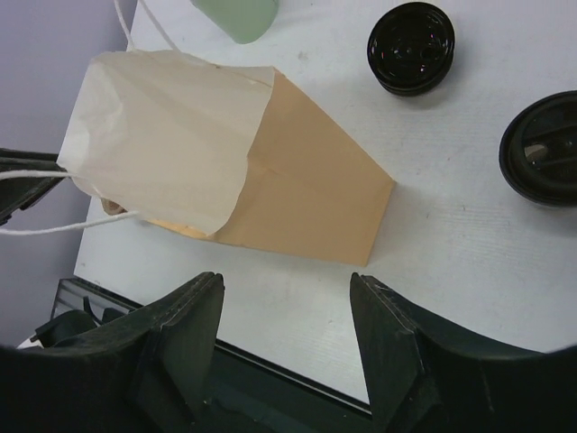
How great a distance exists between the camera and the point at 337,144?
28.1cm

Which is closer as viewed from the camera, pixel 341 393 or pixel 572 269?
pixel 572 269

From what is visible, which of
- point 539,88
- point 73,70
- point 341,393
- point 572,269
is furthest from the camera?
point 73,70

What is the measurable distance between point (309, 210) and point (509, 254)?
22.3 cm

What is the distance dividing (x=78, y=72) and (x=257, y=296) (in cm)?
63.4

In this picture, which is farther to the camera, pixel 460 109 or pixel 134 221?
pixel 134 221

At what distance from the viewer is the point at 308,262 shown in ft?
1.543

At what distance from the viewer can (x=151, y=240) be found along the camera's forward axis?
645 mm

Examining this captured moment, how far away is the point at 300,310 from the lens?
0.467 meters

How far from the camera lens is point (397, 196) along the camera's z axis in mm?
422

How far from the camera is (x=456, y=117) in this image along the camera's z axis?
400 millimetres

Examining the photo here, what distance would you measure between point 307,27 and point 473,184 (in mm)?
337

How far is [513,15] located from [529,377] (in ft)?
1.546

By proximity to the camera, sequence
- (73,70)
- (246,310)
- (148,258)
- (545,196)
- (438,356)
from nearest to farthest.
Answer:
(438,356) → (545,196) → (246,310) → (148,258) → (73,70)

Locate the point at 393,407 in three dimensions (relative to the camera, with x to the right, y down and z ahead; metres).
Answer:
(0.026, 0.046, 0.085)

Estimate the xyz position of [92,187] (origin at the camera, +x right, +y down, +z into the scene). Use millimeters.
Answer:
(-145, -21, 263)

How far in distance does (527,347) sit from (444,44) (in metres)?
0.313

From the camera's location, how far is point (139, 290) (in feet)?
2.111

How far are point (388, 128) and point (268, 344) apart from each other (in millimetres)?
325

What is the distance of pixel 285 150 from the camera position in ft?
0.747

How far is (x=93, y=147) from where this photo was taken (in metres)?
0.271

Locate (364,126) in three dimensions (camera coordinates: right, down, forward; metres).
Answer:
(0.101, -0.114, 0.458)
